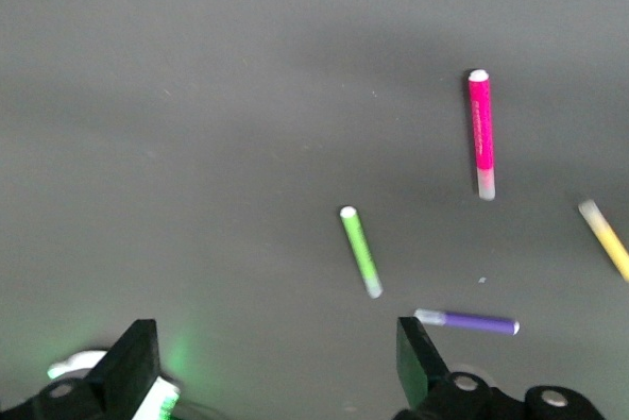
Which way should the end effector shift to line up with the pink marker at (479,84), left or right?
Right.

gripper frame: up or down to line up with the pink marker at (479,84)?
Up.

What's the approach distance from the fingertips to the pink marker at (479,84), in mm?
201 mm.

